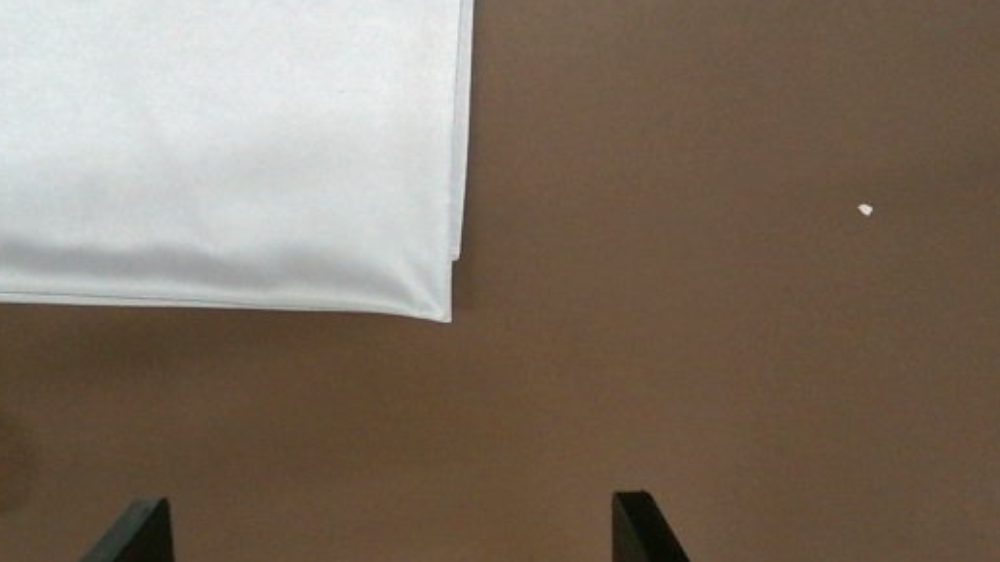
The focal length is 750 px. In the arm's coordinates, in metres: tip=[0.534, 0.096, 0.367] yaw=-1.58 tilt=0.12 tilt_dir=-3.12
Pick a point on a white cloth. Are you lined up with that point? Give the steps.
White cloth: pixel (145, 8)
Where the gripper would land: (420, 196)
Gap right in the picture ≈ -0.176 m
Gap up in the picture ≈ 0.127 m
Picture right, in the arm's axes = (cos(yaw), sin(yaw)) = (cos(-1.58), sin(-1.58)) = (-0.009, -1.000)
Picture up, in the arm's axes = (-sin(yaw), cos(yaw)) = (1.000, -0.009)
Move = gap right × picture right + gap up × picture up = -0.176 × (-0.009, -1.000) + 0.127 × (1.000, -0.009) = (0.129, 0.175) m
New position = tip + move = (0.534, 0.096) + (0.129, 0.175) = (0.663, 0.271) m
Length of the move = √(0.129² + 0.175²) = 0.217 m
Lined up (within 0.02 m)? 0.217 ≥ 0.02, so no
